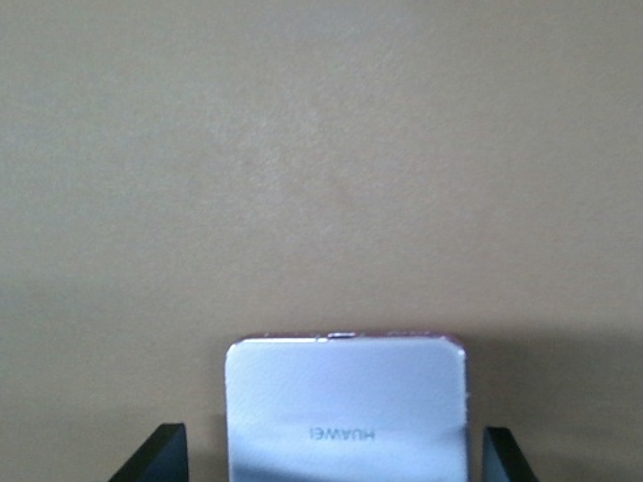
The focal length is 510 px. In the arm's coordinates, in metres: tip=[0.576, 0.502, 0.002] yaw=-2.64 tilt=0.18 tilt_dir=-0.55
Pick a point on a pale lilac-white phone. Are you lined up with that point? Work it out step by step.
Pale lilac-white phone: pixel (344, 449)
Where the gripper would land: (339, 439)
Error right in the image: about 0.003 m
Error up in the image: about 0.002 m
Image right, in the arm's axes = (cos(yaw), sin(yaw)) = (cos(-2.64), sin(-2.64)) = (-0.877, -0.481)
Image up, in the arm's axes = (-sin(yaw), cos(yaw)) = (0.481, -0.877)
Move = error right * image right + error up * image up = 0.003 * (-0.877, -0.481) + 0.002 * (0.481, -0.877) = (-0.002, -0.003) m
Goal = tip + move = (0.576, 0.502) + (-0.002, -0.003) = (0.574, 0.499) m
Distance to move = sqrt((-0.002)^2 + (-0.003)^2) = 0.004 m
Lined up (within 0.02 m)? 0.004 < 0.02, so yes
